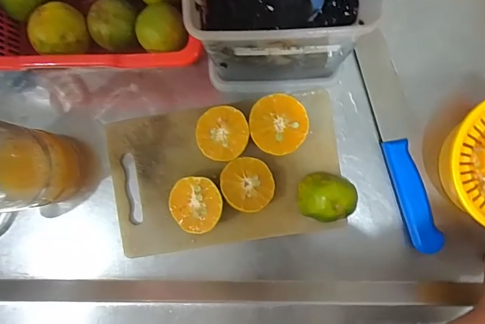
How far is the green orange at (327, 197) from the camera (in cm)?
37.3
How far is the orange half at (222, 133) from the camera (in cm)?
37.0
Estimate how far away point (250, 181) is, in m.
0.350
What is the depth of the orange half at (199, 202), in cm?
37.0
